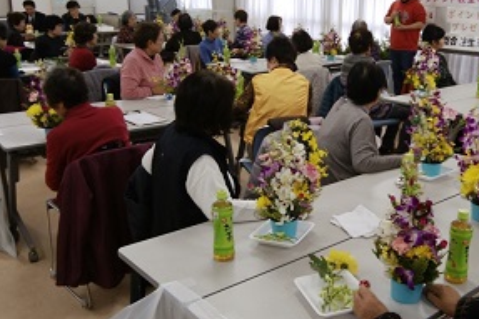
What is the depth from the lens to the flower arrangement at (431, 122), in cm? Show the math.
Edge pixels: (427, 92), (433, 163)
Physical size across the view ≈ 32.2 cm
Size in pixels = √((433 − 427)² + (163 − 92)²) = 71 px
Focal length ≈ 540 px
Distance from the camera = focal length × physical size ÷ size in pixels = 540 × 32.2 ÷ 71 = 244.9 cm
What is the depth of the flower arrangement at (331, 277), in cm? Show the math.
Edge pixels: (333, 249), (333, 310)
Physical size across the view ≈ 17.3 cm
Size in pixels = 310 − 249 = 61 px
Distance from the camera = focal length × physical size ÷ size in pixels = 540 × 17.3 ÷ 61 = 153.1 cm
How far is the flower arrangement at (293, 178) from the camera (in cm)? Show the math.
Edge pixels: (290, 120), (290, 223)
Physical size across the view ≈ 33.4 cm
Size in pixels = 223 − 120 = 103 px
Distance from the camera = focal length × physical size ÷ size in pixels = 540 × 33.4 ÷ 103 = 175.1 cm
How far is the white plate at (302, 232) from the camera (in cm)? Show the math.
Edge pixels: (250, 235), (309, 233)
Physical size across the view ≈ 20.5 cm
Size in pixels = √((309 − 250)² + (235 − 233)²) = 59 px
Distance from the camera = focal length × physical size ÷ size in pixels = 540 × 20.5 ÷ 59 = 187.6 cm
